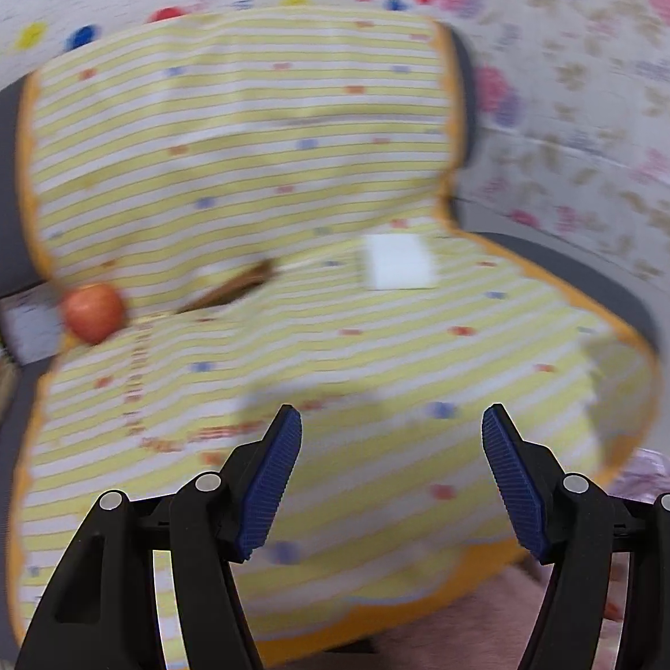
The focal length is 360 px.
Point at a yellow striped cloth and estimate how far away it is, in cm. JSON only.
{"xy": [329, 380], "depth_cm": 25.0}
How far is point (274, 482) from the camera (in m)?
0.086
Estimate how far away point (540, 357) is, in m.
0.282
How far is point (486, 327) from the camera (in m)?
0.318
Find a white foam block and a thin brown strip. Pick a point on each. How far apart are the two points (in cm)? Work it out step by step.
White foam block: pixel (398, 271), depth ≈ 36.5 cm
Thin brown strip: pixel (231, 291), depth ≈ 38.2 cm
Gap across the image ≈ 19.2 cm
Depth gap = 38.2 − 36.5 = 1.7 cm
Distance = √(gap across the image² + depth gap²) = √(19.2² + 1.7²) = 19.3 cm
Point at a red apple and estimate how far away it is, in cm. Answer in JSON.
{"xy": [93, 311], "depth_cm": 28.3}
